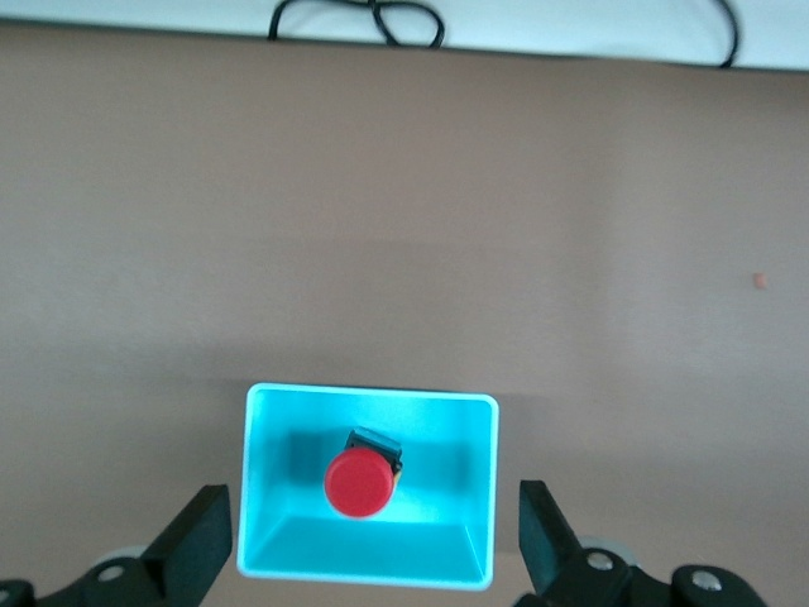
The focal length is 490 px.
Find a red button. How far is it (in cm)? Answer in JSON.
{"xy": [359, 482], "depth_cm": 27.7}
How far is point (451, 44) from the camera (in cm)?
36.2
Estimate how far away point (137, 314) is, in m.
0.360
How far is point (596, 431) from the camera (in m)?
0.350
